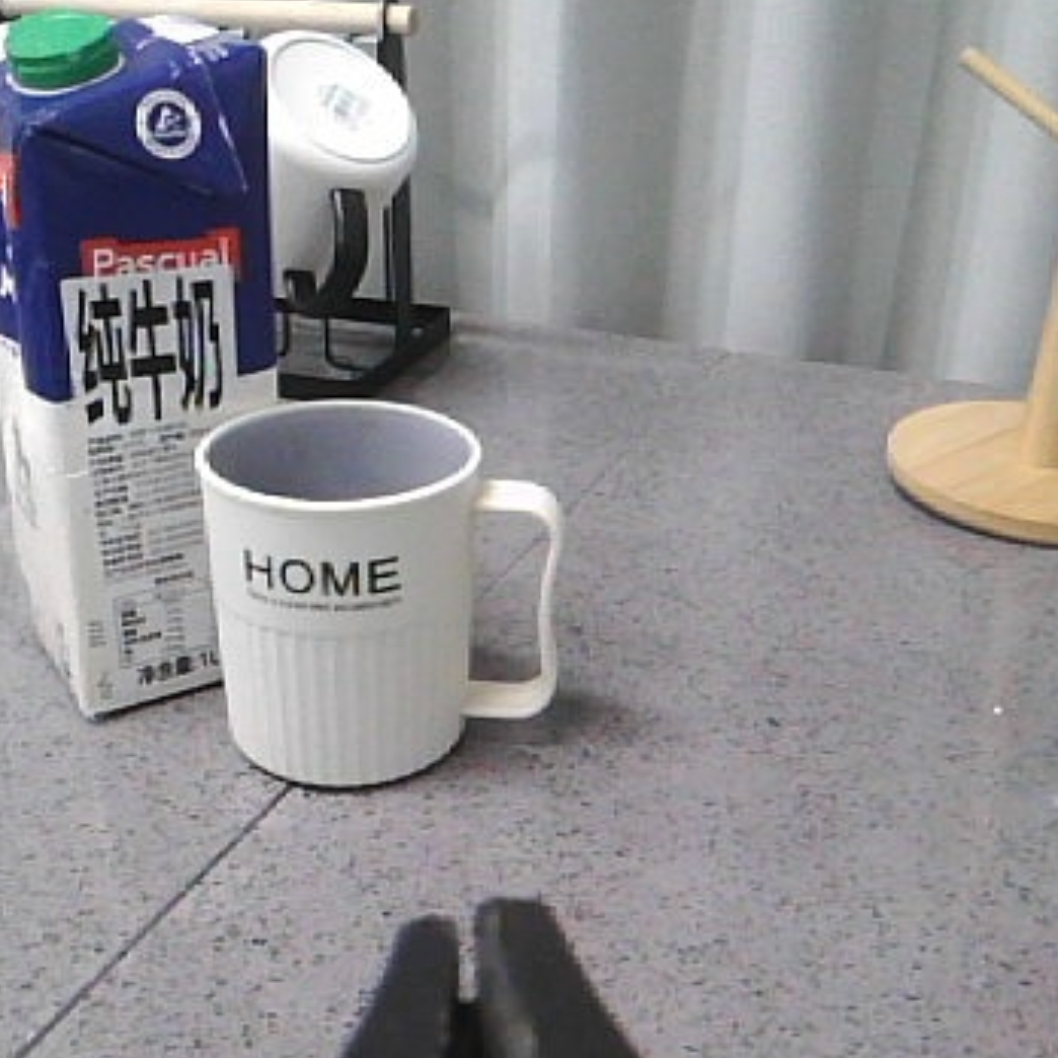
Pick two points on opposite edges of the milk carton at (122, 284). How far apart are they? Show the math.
Real span ≈ 20.5 cm
Edges: (110, 23), (142, 700)
Span in the image = √((142 - 110)² + (700 - 23)²) = 678 px
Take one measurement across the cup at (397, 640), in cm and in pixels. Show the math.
Real span ≈ 11.5 cm
Edges: (367, 400), (414, 771)
Span in the image = √((414 - 367)² + (771 - 400)²) = 374 px
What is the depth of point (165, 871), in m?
0.420
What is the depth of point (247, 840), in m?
0.432
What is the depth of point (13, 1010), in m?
0.372
